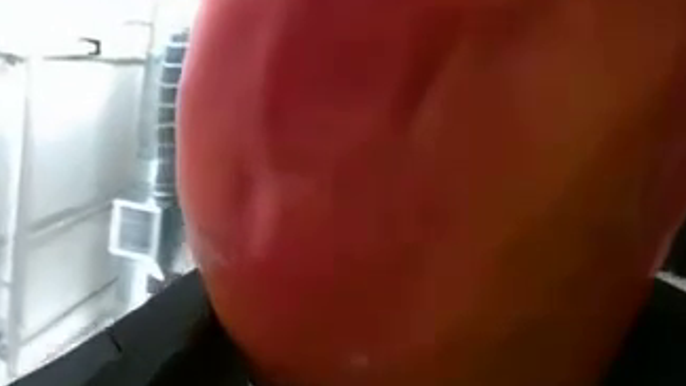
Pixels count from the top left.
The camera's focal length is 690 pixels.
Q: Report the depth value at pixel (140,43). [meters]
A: 3.920 meters.
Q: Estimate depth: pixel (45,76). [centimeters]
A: 322.6 centimeters.
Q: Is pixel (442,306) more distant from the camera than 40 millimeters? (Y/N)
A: Y.
